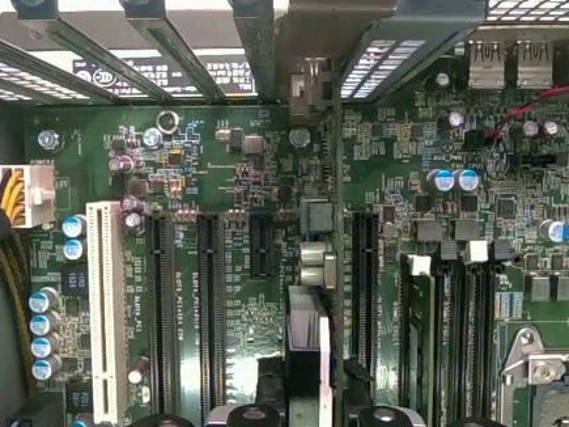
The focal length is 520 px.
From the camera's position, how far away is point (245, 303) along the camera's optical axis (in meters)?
0.21

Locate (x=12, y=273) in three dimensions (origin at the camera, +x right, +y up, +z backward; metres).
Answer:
(-0.107, -0.023, -0.201)

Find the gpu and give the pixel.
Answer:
(311, 351)

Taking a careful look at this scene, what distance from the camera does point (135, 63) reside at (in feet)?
0.46

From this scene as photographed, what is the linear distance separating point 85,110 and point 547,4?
0.548 feet

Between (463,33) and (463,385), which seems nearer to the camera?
(463,33)

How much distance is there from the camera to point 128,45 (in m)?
0.12

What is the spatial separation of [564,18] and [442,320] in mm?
117

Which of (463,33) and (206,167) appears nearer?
(463,33)

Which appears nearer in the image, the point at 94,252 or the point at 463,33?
the point at 463,33

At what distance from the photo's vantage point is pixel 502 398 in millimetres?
211

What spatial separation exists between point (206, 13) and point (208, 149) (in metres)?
0.11

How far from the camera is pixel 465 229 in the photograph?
0.20 metres

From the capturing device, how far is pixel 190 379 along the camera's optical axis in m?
0.21

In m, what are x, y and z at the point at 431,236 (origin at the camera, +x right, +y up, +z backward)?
(0.058, -0.009, -0.204)

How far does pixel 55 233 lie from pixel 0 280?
2.7 cm

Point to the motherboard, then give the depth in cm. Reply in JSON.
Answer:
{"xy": [236, 168], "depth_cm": 20.6}

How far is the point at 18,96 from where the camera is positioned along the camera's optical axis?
0.18 metres

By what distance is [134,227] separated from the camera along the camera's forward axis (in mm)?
199
